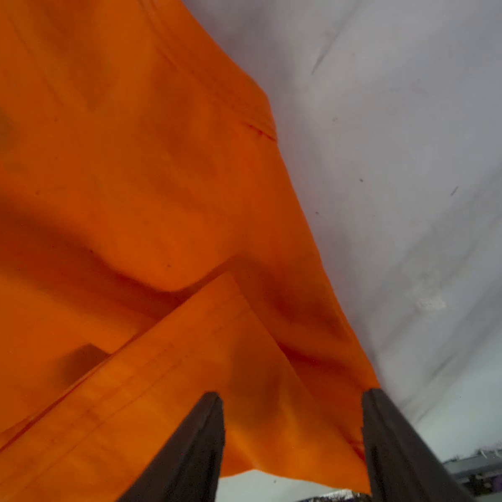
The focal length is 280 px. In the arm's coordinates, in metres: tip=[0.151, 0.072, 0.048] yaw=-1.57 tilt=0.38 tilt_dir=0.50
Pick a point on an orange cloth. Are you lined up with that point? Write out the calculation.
Orange cloth: at (109, 276)
Spot straight below the gripper: (306, 357)
Gap right in the image ≈ -0.089 m
Gap up in the image ≈ 0.033 m
Image right, in the arm's axes = (cos(yaw), sin(yaw)) = (cos(-1.57), sin(-1.57)) = (0.001, -1.000)
Image up, in the arm's axes = (-sin(yaw), cos(yaw)) = (1.000, 0.001)
Move = gap right · image right + gap up · image up = -0.089 · (0.001, -1.000) + 0.033 · (1.000, 0.001) = (0.033, 0.089) m
Target = tip + move = (0.151, 0.072) + (0.033, 0.089) = (0.184, 0.161) m
Length of the move = √(0.033² + 0.089²) = 0.095 m
Lined up (within 0.02 m)? 0.095 ≥ 0.02, so no
